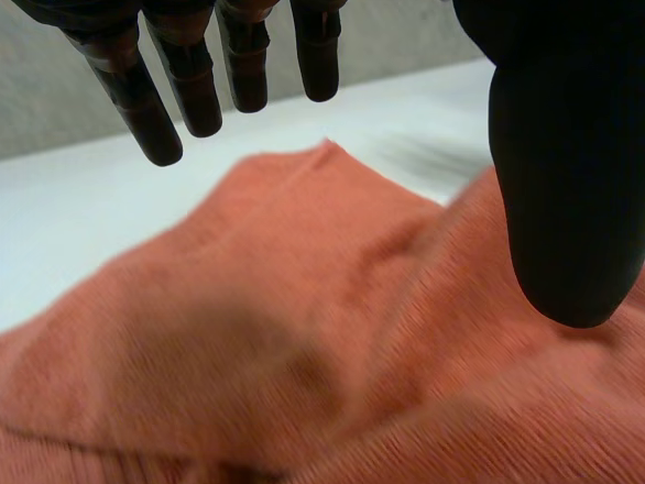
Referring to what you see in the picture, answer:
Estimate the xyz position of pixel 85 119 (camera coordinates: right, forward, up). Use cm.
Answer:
(-37.5, 68.9, 19.4)

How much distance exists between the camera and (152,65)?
0.70m

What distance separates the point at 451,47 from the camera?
3.091ft

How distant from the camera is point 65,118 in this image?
676 mm

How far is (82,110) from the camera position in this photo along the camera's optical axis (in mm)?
682

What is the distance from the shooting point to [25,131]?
66.0 cm

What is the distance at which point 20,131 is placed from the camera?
657 mm

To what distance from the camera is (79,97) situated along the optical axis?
671 mm

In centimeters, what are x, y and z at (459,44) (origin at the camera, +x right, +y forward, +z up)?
(30.0, 94.7, 43.3)

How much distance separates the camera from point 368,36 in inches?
33.42

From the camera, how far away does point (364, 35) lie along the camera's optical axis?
845 mm

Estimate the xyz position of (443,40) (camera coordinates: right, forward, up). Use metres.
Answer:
(0.257, 0.923, 0.431)
